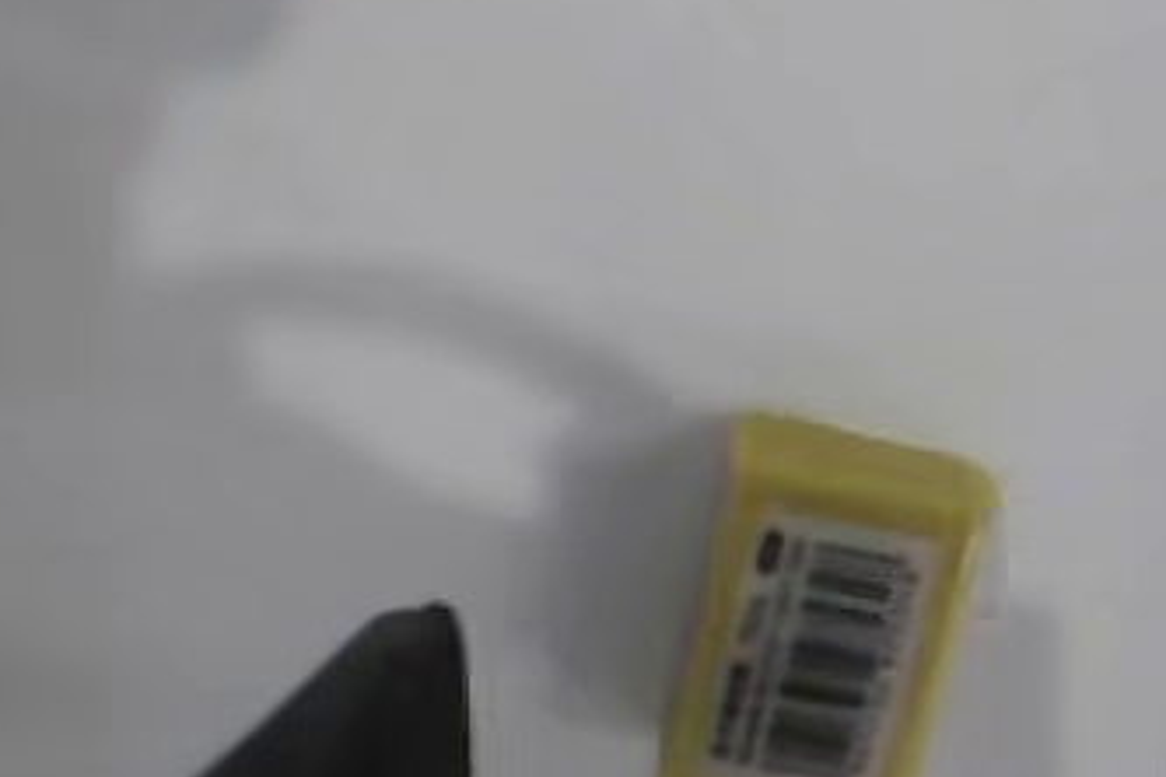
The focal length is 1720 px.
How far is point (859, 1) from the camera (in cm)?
13.8
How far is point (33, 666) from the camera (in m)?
0.149
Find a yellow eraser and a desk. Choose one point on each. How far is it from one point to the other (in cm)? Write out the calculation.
Yellow eraser: at (821, 628), depth ≈ 14.0 cm
Desk: at (1066, 26), depth ≈ 14.0 cm
Difference in the image plane ≈ 5.3 cm
Depth difference = 14.0 − 14.0 = 0.0 cm
Straight-line distance = √(difference in the image plane² + depth difference²) = √(5.3² + 0.0²) = 5.3 cm
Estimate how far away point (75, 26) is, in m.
0.136
